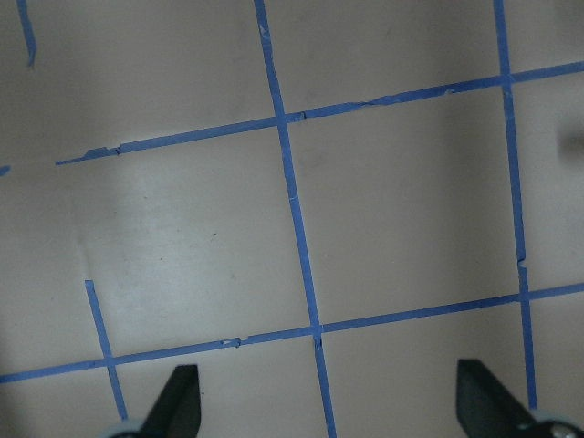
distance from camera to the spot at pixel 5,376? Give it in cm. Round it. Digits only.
51

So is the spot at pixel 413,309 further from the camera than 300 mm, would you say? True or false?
true

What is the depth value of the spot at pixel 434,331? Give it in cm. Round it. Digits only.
49

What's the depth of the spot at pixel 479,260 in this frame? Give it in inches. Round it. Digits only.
19

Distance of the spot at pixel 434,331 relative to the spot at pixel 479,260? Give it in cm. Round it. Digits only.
10

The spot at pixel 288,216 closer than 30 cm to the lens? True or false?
false

